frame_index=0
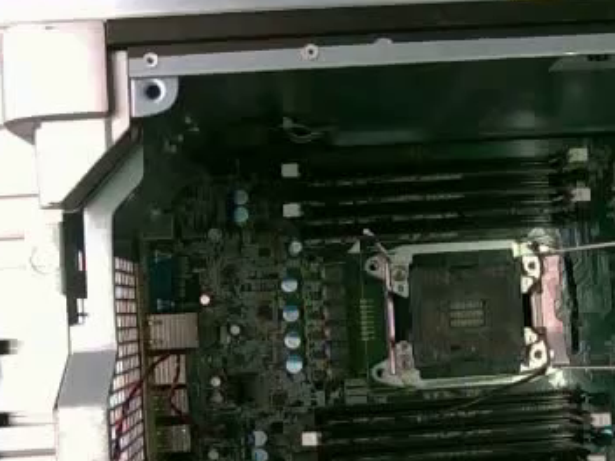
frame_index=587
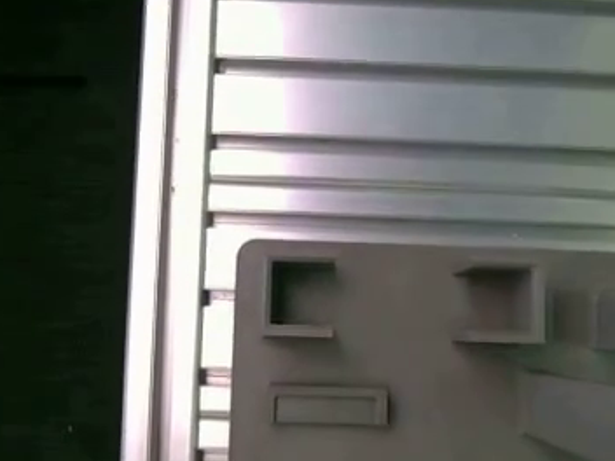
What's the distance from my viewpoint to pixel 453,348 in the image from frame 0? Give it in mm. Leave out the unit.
357
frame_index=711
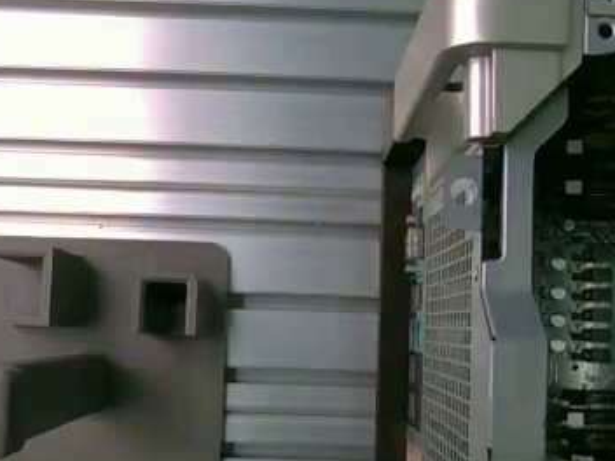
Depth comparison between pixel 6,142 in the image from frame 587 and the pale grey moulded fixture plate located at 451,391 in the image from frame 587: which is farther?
pixel 6,142 in the image from frame 587
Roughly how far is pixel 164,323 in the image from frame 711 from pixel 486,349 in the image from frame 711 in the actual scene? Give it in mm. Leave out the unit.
193
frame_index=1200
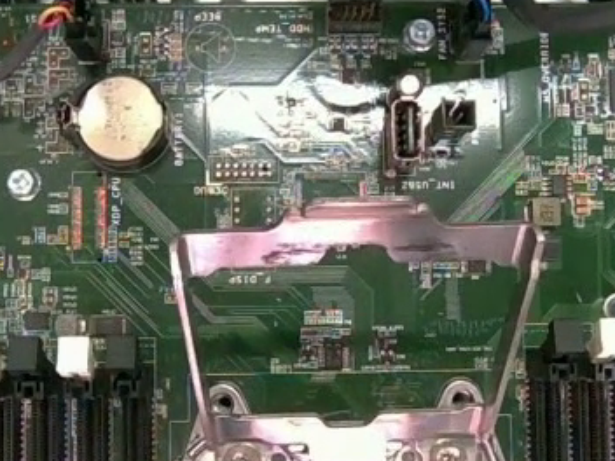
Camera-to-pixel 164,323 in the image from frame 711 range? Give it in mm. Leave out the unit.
351
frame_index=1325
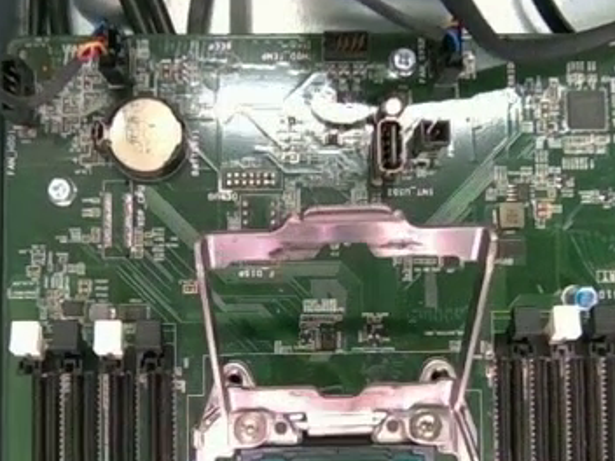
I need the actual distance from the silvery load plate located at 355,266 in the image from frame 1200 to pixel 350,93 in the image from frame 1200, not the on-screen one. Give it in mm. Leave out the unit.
42
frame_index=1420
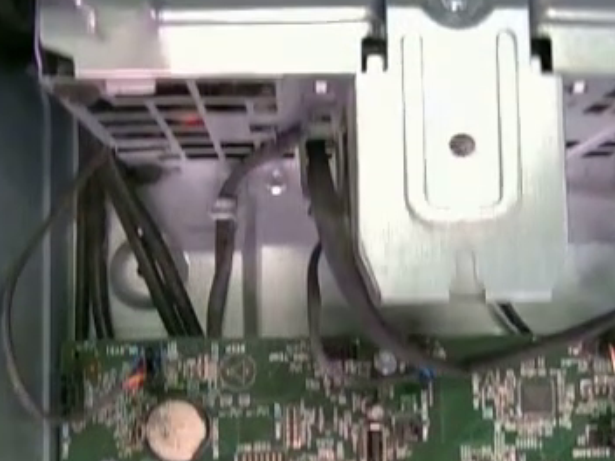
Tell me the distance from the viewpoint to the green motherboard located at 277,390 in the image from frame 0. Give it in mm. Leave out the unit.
355
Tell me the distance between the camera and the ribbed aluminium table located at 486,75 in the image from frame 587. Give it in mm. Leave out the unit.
367
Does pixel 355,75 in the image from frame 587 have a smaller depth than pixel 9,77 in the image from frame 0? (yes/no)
No
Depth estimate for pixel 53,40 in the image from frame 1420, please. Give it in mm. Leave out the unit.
164
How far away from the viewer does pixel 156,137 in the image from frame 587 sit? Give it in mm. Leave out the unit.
357
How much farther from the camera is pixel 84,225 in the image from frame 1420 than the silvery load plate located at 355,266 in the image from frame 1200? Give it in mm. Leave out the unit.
88
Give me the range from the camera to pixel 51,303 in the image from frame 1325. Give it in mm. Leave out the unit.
188
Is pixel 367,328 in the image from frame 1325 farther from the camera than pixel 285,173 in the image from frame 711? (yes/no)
No
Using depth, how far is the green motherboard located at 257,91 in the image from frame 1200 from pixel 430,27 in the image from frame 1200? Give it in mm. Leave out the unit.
45
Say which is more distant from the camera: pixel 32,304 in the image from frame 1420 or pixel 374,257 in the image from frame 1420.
pixel 32,304 in the image from frame 1420
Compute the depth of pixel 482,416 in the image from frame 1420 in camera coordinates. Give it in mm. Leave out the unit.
234
